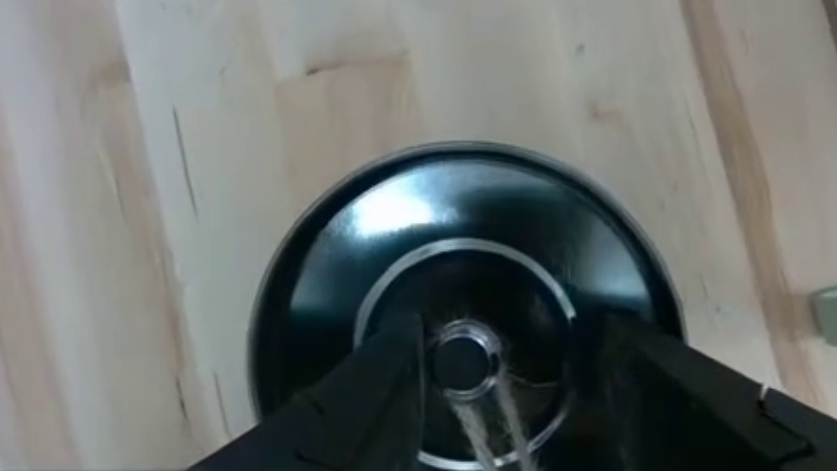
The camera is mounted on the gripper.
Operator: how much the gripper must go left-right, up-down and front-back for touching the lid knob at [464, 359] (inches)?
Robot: left 0.5 / down 0.2 / forward 0.2
